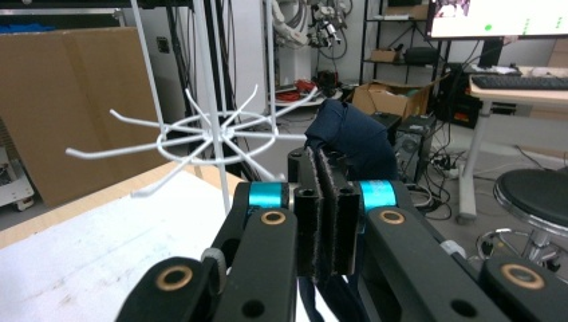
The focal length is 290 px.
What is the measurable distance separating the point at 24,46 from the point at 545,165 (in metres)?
3.048

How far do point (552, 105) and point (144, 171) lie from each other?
217.4 cm

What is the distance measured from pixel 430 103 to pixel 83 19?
2.649m

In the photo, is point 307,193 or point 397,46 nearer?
point 307,193

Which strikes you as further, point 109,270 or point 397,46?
point 397,46

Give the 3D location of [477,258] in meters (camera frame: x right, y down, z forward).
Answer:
(0.735, 0.371, 1.096)

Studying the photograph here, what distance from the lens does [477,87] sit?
1.125 m

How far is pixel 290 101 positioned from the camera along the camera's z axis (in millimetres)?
3004

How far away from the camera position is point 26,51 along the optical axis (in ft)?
4.628

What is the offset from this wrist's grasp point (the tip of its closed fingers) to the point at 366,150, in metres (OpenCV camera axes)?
(0.025, -0.010, 0.006)

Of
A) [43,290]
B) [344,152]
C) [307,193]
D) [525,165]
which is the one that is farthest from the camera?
[525,165]

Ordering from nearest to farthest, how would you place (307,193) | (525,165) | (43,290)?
(307,193), (43,290), (525,165)

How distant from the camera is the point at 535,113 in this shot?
1.853 metres

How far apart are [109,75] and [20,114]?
1.535ft

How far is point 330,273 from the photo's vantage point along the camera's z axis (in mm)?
86

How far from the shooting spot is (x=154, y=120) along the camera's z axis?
1976 millimetres

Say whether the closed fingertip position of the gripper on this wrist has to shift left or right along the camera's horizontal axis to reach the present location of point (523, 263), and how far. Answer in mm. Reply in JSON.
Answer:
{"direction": "right", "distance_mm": 36}

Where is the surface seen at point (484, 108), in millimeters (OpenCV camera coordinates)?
(993, -259, 1431)

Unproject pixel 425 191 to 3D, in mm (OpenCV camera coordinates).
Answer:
(795, 173, 1629)

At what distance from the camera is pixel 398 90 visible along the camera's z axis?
2.609 meters

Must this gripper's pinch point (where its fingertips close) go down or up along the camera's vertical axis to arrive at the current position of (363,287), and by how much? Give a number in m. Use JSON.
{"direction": "down", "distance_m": 0.026}

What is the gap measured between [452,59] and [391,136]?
1573 millimetres

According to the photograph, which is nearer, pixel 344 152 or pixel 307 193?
pixel 307 193

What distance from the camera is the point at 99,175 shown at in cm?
182.5

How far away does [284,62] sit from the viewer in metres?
3.089

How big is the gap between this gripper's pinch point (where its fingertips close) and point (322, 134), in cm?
1.9

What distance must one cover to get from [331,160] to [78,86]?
193.5cm
